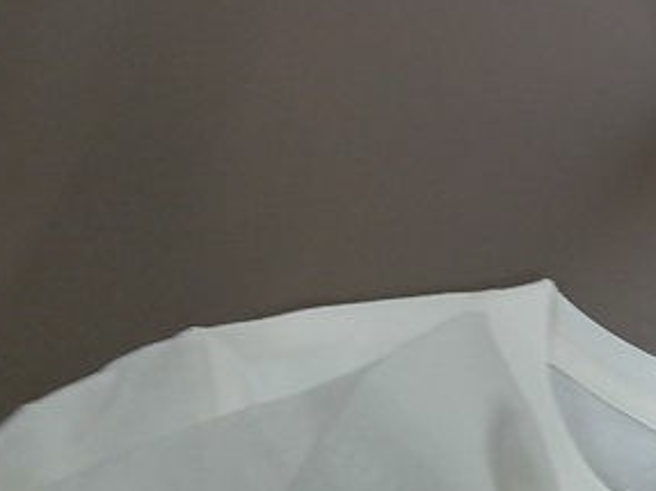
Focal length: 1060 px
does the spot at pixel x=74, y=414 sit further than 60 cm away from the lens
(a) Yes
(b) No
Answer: (b) No
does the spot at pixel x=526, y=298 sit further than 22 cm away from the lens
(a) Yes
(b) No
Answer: (a) Yes
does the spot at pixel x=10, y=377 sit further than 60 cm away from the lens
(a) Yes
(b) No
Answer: (b) No
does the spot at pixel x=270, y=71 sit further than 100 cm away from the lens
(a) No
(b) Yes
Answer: (a) No
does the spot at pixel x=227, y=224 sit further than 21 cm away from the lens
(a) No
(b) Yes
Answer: (b) Yes
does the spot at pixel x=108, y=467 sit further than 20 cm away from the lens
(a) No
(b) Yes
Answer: (b) Yes
